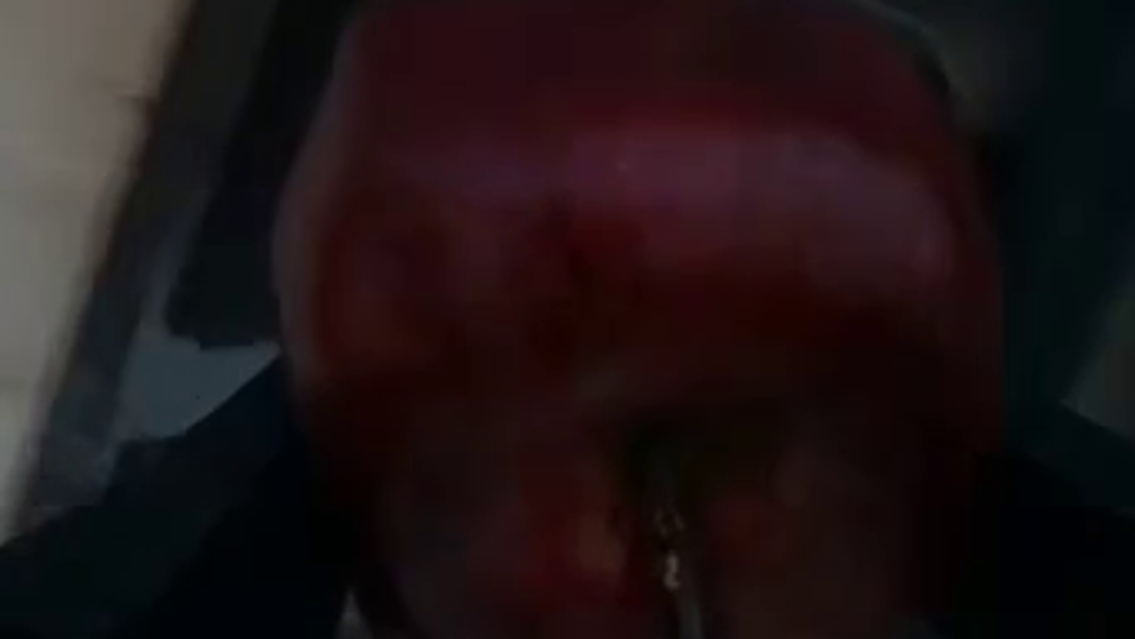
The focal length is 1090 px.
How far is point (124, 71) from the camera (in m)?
0.16
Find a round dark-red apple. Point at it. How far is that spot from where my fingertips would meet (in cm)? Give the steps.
Where the fingertips would meet: pixel (637, 390), depth ≈ 10.9 cm
Round dark-red apple: pixel (634, 251), depth ≈ 6.9 cm
Ahead = object depth - fingertip depth = 6.9 - 10.9 = -4.0 cm
Right of the fingertips ≈ -0.4 cm
Down from the fingertips ≈ -1.6 cm
Distance = √(ahead² + right² + down²) = √((-4.0)² + (-0.4)² + (-1.6)²) = 4.3 cm
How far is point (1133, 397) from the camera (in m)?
0.19
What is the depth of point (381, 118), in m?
0.08
